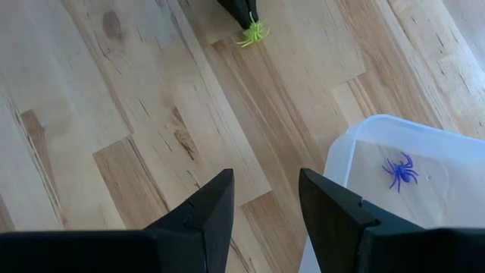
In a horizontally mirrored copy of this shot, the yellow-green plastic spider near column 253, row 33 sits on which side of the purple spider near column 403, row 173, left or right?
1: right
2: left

1

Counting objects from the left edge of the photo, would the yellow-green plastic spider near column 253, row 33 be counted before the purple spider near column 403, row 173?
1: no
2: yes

2

